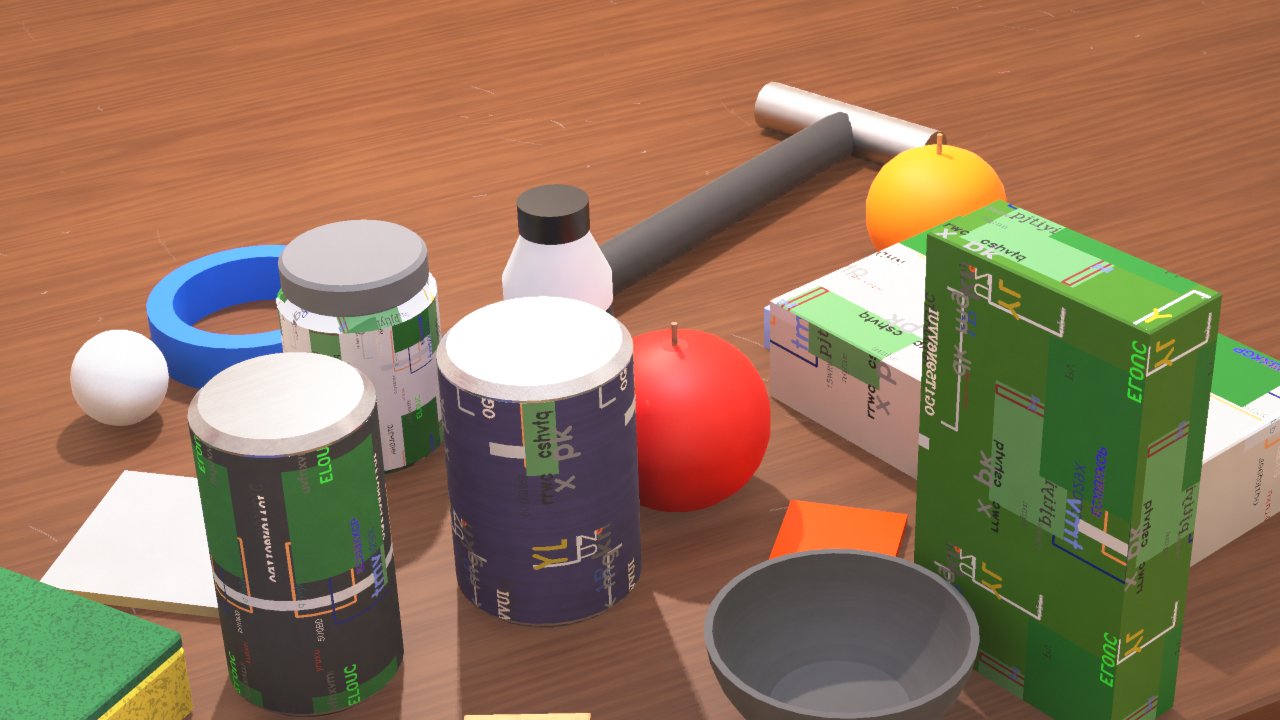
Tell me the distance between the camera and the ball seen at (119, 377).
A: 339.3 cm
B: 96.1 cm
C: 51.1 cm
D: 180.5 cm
B

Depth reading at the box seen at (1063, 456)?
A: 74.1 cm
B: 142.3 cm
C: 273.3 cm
A

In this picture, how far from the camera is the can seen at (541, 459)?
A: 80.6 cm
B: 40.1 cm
A

